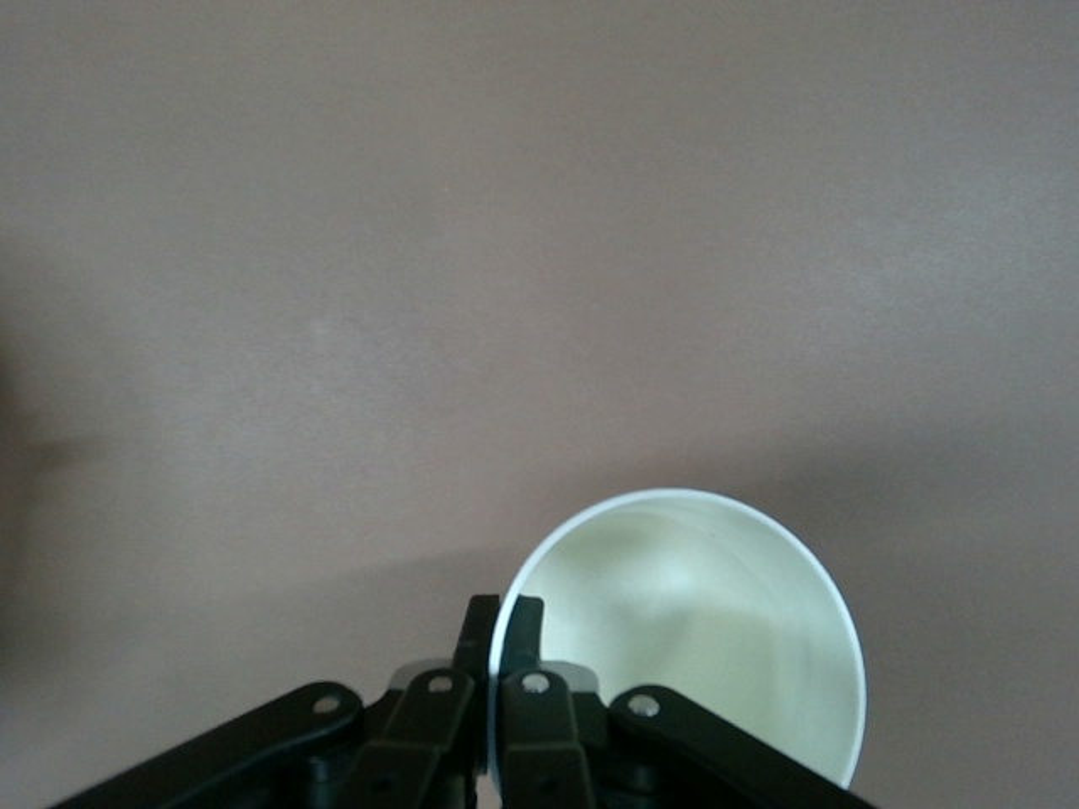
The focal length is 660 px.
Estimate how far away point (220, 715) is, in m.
0.274
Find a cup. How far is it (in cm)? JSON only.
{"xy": [676, 589], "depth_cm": 19.7}
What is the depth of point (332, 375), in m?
0.279
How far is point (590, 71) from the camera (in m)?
0.283
